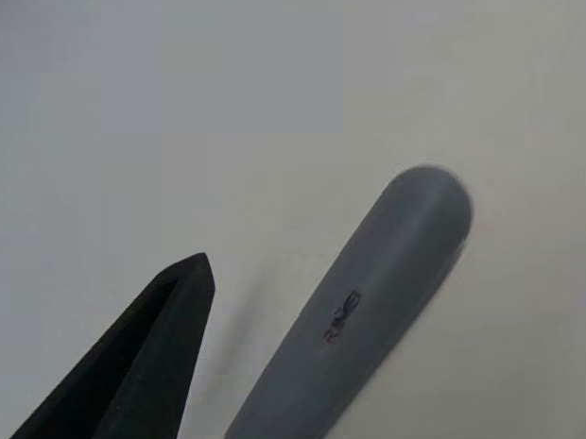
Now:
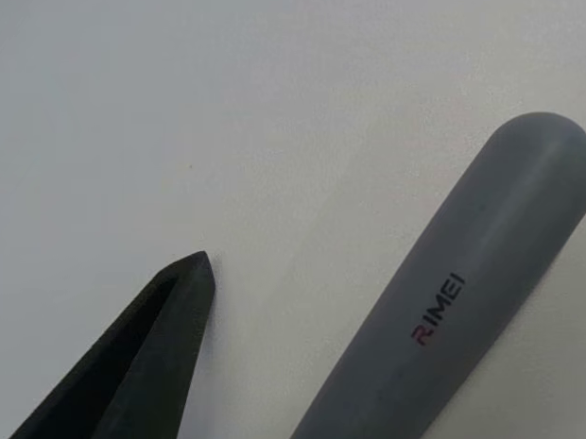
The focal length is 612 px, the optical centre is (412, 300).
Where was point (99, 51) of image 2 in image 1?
[89, 114]
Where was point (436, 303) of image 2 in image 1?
[341, 313]
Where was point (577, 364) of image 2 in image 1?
[464, 362]
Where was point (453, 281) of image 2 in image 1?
[353, 297]
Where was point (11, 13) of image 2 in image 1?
[19, 84]
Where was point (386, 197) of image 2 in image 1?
[315, 231]
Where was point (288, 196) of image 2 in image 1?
[238, 230]
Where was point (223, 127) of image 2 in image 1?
[187, 175]
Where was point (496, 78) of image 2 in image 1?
[405, 136]
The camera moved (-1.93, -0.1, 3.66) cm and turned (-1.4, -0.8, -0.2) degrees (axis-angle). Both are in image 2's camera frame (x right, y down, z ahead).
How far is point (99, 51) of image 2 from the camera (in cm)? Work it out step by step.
Same point in image 1: (89, 114)
Lens distortion: small
With the camera's turn undone = (89, 114) rotated by (1.4, 0.8, 0.2) degrees = (98, 98)
Parallax in y = 98 − 51 = 47 px
Pixels from centre = 98 − 300 = -202 px
Depth = (focal length × move down − pixels from centre × move ahead) ÷ parallax = (612 × (-0.1) − (-202) × 3.66) ÷ 47 = (-61.2 − (-739.32)) ÷ 47 = 678.12 ÷ 47 = 14.4 cm
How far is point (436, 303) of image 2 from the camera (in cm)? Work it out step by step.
Same point in image 1: (341, 313)
Lens distortion: small
With the camera's turn undone = (341, 313) rotated by (1.4, 0.8, 0.2) degrees = (350, 298)
Parallax in x = 350 − 436 = -86 px
Pixels from centre = 350 − 412 = -62 px
Depth = (focal length × move right − pixels from centre × move ahead) ÷ parallax = (612 × (-1.93) − (-62) × 3.66) ÷ (-86) = (-1181.16 − (-226.92)) ÷ (-86) = -954.24 ÷ (-86) = 11.1 cm
